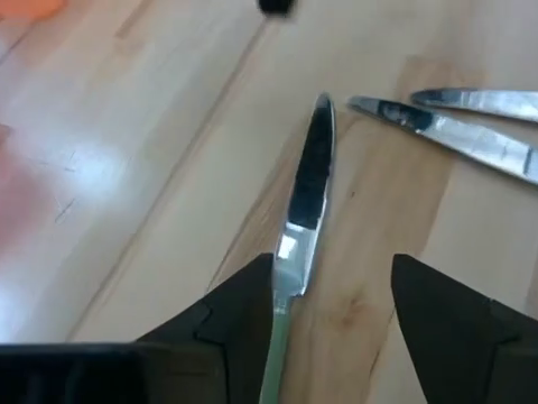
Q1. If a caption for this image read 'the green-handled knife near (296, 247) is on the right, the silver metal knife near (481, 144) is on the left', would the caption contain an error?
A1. yes

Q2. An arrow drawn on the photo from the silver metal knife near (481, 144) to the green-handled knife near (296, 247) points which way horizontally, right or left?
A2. left

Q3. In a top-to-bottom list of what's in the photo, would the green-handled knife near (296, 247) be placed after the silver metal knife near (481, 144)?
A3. yes

